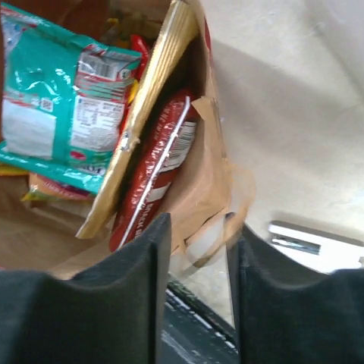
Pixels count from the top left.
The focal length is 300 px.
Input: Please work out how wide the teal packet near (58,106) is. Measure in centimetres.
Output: About 12.2 centimetres.
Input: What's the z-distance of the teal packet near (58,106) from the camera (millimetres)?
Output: About 307 millimetres.
